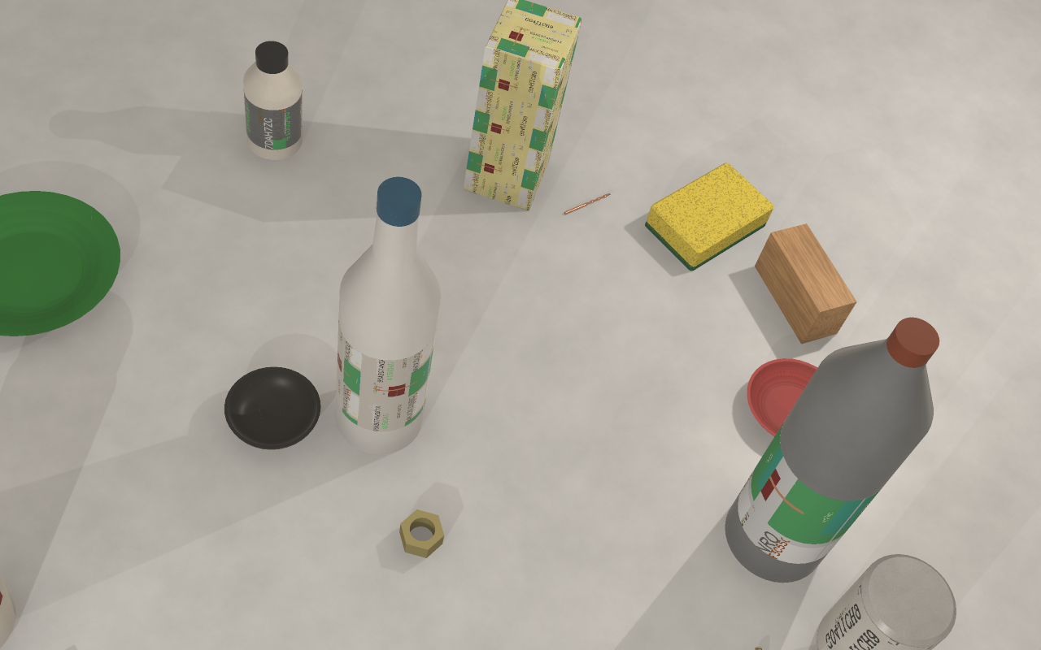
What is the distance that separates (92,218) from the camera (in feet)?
3.761

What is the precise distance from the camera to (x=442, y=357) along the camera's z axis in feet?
3.724

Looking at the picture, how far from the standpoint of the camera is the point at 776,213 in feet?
4.237

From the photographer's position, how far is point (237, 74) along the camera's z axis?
4.254 ft

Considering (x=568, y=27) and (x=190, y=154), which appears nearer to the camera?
(x=568, y=27)

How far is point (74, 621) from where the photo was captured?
95.4 cm

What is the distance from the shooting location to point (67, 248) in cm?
114.1

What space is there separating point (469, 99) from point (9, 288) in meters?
0.499

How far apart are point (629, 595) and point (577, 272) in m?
0.332

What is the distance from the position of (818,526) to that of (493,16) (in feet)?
2.342

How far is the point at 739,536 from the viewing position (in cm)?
104.3

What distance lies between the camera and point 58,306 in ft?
3.614

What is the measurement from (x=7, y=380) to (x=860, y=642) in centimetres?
73.1

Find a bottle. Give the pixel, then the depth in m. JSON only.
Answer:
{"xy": [386, 329], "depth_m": 0.916}

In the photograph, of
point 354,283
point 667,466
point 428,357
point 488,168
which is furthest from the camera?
point 488,168

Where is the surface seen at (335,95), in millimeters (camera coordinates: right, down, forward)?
(-193, -239, 1299)

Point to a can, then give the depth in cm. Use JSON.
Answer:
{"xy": [890, 608], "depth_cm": 93.3}

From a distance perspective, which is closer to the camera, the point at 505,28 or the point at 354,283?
the point at 354,283

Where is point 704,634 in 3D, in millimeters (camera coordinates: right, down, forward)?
(150, 253, 1019)
